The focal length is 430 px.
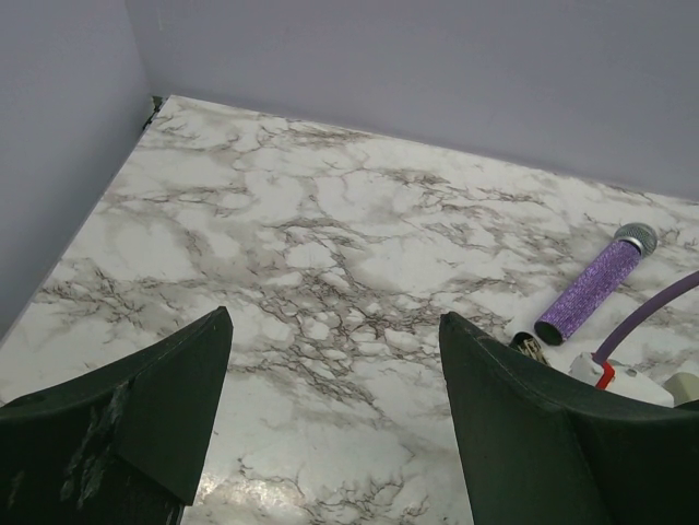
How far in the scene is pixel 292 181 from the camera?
1.899 feet

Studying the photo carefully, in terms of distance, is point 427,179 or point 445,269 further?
point 427,179

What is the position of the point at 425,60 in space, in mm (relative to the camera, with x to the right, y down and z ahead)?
(98, -278, 572)

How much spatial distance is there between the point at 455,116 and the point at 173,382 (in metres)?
0.62

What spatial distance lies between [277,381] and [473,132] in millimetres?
465

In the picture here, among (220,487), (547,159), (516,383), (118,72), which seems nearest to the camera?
(516,383)

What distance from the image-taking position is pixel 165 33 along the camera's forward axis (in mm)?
590

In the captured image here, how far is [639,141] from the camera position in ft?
2.03

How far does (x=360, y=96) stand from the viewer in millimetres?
626

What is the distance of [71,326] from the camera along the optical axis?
1.383 ft

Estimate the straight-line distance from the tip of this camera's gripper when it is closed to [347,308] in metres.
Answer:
0.33

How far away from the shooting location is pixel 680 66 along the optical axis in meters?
0.53

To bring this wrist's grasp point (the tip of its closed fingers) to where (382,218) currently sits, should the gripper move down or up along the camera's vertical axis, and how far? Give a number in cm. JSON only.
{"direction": "up", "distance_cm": 8.3}

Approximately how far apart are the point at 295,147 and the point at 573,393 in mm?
590

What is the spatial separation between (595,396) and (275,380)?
1.227 feet

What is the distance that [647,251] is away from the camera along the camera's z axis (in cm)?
54.6

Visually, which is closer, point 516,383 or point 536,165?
point 516,383

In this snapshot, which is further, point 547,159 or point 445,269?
point 547,159

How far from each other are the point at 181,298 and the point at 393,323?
23.1cm

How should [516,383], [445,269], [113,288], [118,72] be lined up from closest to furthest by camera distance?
[516,383] → [113,288] → [445,269] → [118,72]

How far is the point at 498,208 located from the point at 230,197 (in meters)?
0.37

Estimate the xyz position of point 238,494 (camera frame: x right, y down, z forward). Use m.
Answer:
(-0.096, 0.192, 0.359)

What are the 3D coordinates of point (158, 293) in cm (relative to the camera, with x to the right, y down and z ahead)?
(-20.7, 2.8, 45.6)

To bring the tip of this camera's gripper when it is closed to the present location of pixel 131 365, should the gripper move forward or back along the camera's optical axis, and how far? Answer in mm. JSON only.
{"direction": "back", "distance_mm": 54}

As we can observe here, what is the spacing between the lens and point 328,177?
592 mm

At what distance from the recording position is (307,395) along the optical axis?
0.42 meters

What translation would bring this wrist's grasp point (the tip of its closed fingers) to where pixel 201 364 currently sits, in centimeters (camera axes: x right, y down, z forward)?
(-3.6, 0.8, -3.0)
